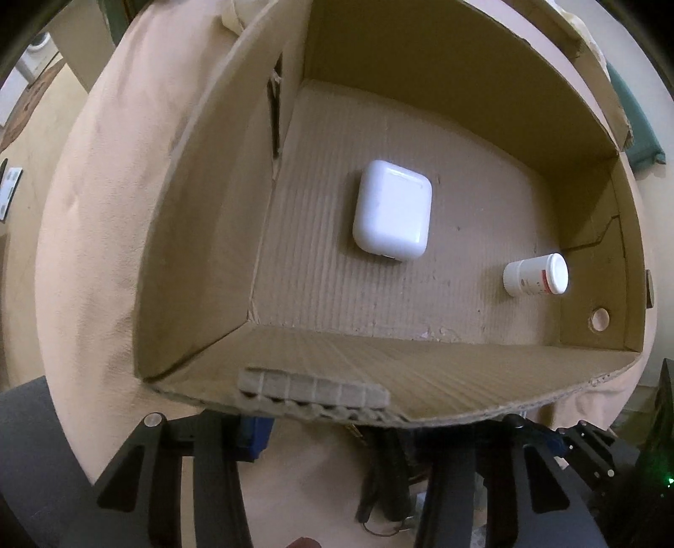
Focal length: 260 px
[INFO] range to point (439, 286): 145 mm
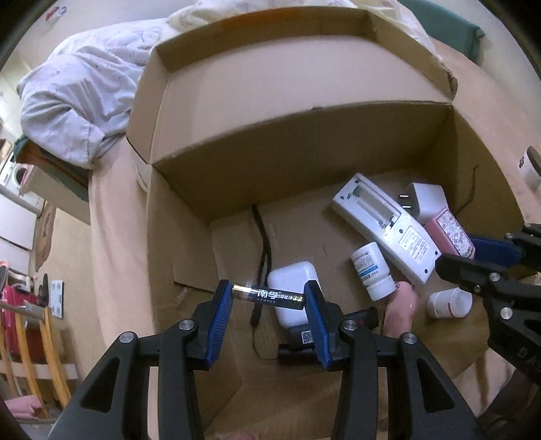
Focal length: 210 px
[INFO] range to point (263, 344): 170 mm
